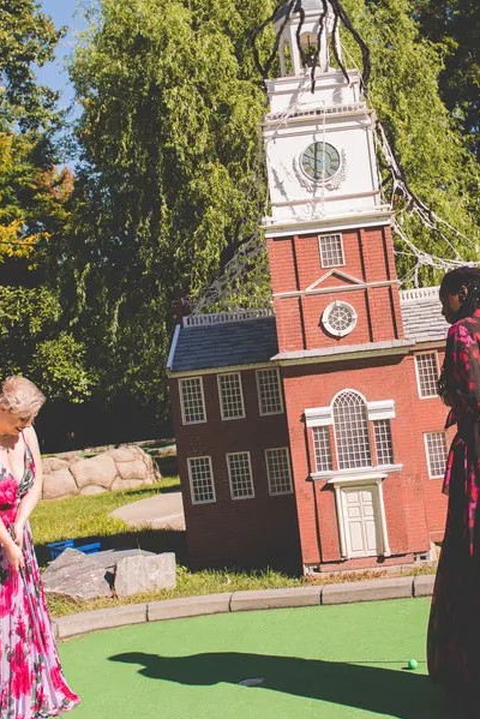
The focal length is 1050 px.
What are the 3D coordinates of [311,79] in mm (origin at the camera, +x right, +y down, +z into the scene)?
(919, -3615, 13388)

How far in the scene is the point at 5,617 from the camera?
7774mm

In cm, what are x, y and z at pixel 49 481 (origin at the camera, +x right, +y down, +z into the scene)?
(-467, 300, 2686)

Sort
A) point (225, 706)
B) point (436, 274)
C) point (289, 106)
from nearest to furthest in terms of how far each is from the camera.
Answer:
1. point (225, 706)
2. point (289, 106)
3. point (436, 274)

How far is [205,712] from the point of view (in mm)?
7855

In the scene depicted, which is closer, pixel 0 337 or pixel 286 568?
pixel 286 568

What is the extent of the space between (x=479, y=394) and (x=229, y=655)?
3.98m

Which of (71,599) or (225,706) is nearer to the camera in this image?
(225,706)

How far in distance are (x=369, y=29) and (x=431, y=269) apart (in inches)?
319

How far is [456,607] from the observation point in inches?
269

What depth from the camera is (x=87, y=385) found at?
36.1 meters

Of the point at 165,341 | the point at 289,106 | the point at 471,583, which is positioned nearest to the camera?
the point at 471,583

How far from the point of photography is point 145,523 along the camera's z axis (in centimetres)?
1979

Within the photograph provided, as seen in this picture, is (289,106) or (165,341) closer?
(289,106)

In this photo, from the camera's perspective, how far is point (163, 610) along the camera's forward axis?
11.5 meters

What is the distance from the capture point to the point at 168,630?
1089 centimetres

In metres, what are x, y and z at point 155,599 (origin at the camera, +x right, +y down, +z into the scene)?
(-0.96, 2.76, 12.54)

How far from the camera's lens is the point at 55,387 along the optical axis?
36060mm

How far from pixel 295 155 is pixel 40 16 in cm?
3185

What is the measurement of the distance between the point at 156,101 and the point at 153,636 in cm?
1703

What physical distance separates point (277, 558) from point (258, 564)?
0.30 meters

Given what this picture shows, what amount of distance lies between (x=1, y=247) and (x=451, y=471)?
2912cm

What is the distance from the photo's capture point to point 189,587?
13.3 m
